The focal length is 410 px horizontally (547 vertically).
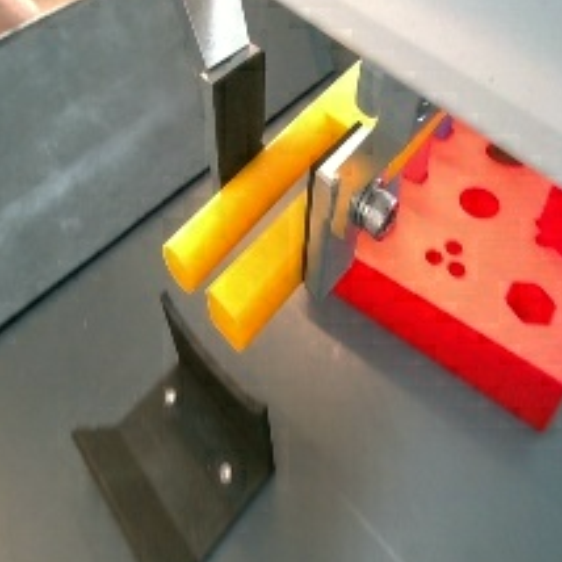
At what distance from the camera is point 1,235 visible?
1.385 ft

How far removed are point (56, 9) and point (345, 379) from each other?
0.46m

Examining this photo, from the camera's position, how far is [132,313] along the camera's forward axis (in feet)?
1.37

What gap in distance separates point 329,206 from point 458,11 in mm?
53

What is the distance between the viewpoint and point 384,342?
1.250 ft

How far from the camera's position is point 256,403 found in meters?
0.28

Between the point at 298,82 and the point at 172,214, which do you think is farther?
the point at 298,82

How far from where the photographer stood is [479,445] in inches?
12.76

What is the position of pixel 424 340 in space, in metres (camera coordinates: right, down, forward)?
(0.125, 0.039, 0.363)

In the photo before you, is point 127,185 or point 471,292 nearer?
point 471,292

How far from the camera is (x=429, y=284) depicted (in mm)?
347

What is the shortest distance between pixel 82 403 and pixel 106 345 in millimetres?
50

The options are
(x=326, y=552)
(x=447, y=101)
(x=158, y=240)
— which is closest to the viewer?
(x=447, y=101)

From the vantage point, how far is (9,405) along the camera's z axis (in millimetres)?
369

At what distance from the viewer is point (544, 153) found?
0.208 ft

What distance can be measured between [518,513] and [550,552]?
0.02 m

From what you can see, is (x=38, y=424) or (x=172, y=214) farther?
(x=172, y=214)

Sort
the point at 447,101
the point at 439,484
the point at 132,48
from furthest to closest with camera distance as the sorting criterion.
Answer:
the point at 132,48 > the point at 439,484 > the point at 447,101

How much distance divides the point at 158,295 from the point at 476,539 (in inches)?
12.89

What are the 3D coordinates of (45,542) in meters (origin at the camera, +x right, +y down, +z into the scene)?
(-0.183, 0.153, 0.301)

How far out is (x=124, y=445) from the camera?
1.082 feet

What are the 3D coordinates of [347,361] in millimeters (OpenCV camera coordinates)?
(60, 55, 373)

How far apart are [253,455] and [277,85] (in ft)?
1.40
